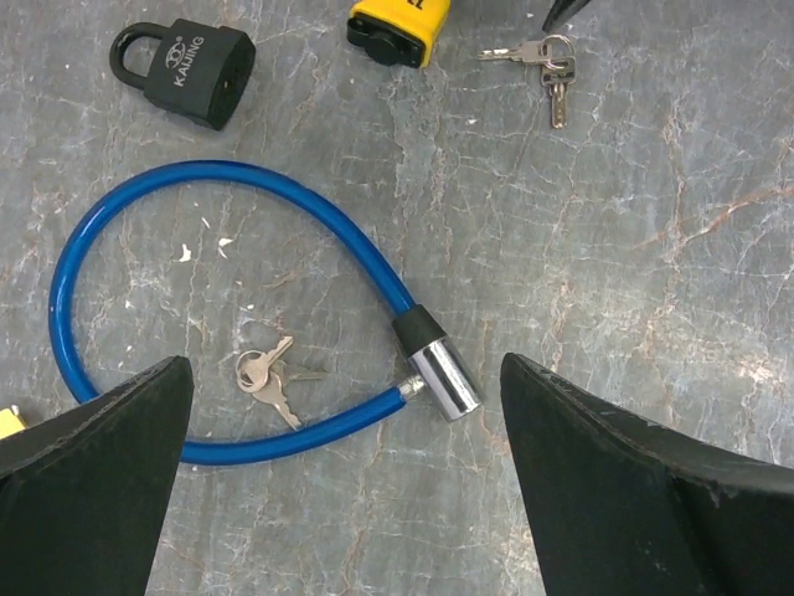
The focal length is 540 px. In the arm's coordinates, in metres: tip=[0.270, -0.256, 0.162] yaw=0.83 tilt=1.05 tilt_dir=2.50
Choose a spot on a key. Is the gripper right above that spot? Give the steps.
Key: pixel (271, 396)
Going straight down, the gripper lands at: (394, 375)
Offset right in the image: about -0.068 m
Offset up in the image: about -0.011 m
Image right, in the arm's axes = (cos(yaw), sin(yaw)) = (cos(0.83), sin(0.83)) = (0.675, 0.738)
Image up, in the arm's axes = (-sin(yaw), cos(yaw)) = (-0.738, 0.675)
Move = offset right * image right + offset up * image up = -0.068 * (0.675, 0.738) + (-0.011) * (-0.738, 0.675) = (-0.038, -0.058) m
Goal = tip + move = (0.270, -0.256) + (-0.038, -0.058) = (0.232, -0.314) m
Length of the move = sqrt((-0.038)^2 + (-0.058)^2) = 0.069 m
Lined up (within 0.02 m)? 0.069 >= 0.02, so no
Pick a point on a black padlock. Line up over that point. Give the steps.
Black padlock: pixel (194, 83)
Going straight down, the gripper lands at: (394, 375)
Offset right in the image: about -0.107 m
Offset up in the image: about 0.164 m
Image right, in the arm's axes = (cos(yaw), sin(yaw)) = (cos(0.83), sin(0.83)) = (0.675, 0.738)
Image up, in the arm's axes = (-sin(yaw), cos(yaw)) = (-0.738, 0.675)
Move = offset right * image right + offset up * image up = -0.107 * (0.675, 0.738) + 0.164 * (-0.738, 0.675) = (-0.193, 0.032) m
Goal = tip + move = (0.270, -0.256) + (-0.193, 0.032) = (0.077, -0.224) m
Length of the move = sqrt((-0.193)^2 + 0.032^2) = 0.196 m
Lined up before moving (within 0.02 m)? 0.196 >= 0.02, so no
